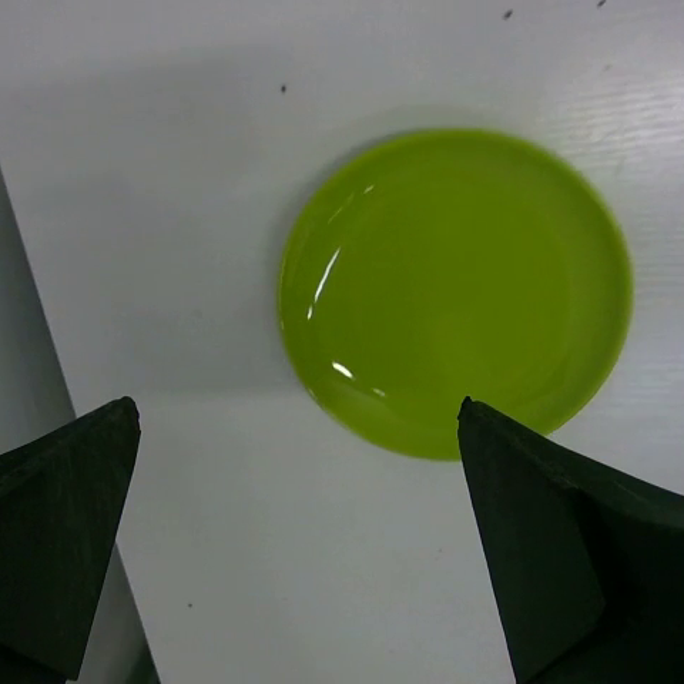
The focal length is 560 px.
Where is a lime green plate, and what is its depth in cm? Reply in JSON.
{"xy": [459, 291], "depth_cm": 25.0}
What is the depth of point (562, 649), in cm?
8.6
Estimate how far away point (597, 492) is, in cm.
8.2
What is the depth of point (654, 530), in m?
0.062
